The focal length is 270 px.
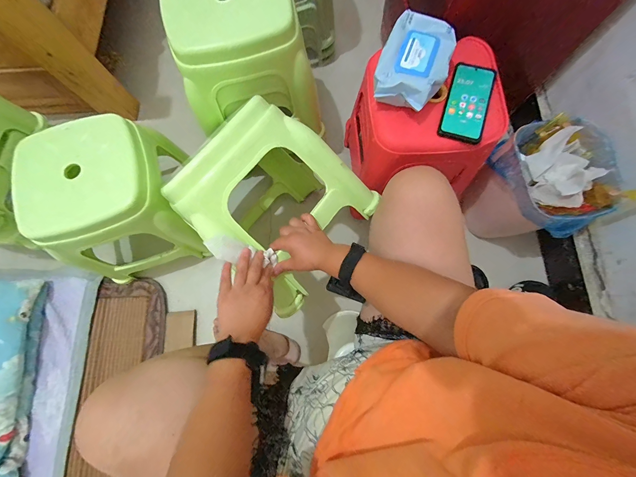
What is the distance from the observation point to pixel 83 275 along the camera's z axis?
80.6 centimetres

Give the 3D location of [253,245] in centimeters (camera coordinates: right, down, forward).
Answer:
(-11.5, 1.3, 47.9)

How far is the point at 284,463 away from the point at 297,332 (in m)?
0.404

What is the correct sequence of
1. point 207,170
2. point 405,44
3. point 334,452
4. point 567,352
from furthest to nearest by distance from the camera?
point 405,44 > point 207,170 > point 334,452 > point 567,352

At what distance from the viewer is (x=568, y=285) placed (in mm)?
743

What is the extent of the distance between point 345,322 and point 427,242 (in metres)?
0.384

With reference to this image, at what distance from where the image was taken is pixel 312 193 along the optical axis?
2.799 ft

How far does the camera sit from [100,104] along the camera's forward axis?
90.0cm

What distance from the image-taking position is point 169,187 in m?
0.439

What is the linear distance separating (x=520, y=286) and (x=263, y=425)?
2.576ft

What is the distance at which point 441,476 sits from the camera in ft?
0.695

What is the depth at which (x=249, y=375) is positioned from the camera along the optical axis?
1.158ft

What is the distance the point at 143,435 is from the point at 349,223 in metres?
0.669

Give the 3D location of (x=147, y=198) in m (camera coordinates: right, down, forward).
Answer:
(-0.372, -0.087, 0.585)

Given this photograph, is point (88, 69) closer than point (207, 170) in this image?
No

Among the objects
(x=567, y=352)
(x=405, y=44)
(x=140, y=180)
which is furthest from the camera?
(x=140, y=180)

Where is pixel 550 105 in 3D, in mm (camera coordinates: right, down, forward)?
(725, -415, 839)

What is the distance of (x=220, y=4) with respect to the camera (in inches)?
21.33

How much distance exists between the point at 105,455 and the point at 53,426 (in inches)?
24.84

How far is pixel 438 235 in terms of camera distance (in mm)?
365

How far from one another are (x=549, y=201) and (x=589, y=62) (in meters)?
0.390

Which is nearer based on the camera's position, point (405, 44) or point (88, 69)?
point (405, 44)

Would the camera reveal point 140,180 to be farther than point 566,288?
No
